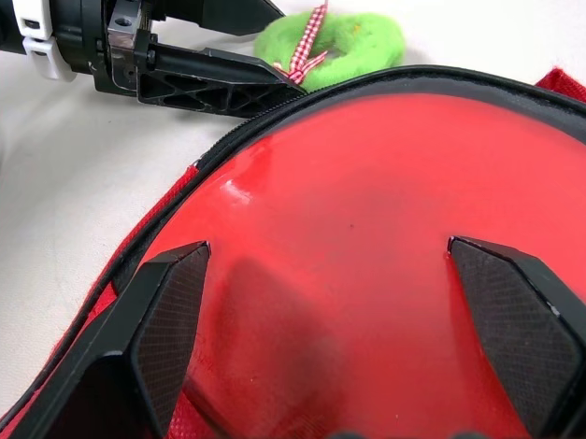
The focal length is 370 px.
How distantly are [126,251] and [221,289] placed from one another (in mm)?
42

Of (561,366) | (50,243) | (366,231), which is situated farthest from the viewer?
(50,243)

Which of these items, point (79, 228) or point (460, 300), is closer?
point (460, 300)

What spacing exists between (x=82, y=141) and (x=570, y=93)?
22.9cm

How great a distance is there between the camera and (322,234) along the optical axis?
0.377 ft

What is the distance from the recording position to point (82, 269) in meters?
0.154

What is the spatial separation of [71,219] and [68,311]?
0.048 metres

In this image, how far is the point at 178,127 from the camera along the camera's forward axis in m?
0.190

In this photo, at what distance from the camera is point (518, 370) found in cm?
7.2

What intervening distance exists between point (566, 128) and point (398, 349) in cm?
10.2

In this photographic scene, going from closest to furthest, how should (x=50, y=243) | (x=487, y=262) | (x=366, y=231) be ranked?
1. (x=487, y=262)
2. (x=366, y=231)
3. (x=50, y=243)

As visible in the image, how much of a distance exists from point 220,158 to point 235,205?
24mm

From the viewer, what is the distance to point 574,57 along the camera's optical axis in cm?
16.5

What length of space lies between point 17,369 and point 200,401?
0.282 feet

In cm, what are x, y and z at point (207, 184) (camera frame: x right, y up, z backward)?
(-2.9, 1.2, -12.7)

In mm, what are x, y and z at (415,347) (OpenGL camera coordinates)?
(32, -33, -95)

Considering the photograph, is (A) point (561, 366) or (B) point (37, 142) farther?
(B) point (37, 142)

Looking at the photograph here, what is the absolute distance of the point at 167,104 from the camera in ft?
0.575

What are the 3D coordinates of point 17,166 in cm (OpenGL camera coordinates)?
(-14.9, 2.9, -19.6)

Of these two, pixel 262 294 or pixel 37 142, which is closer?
pixel 262 294

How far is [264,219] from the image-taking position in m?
0.120

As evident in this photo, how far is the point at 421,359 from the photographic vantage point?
0.306ft

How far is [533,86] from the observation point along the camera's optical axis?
137 millimetres
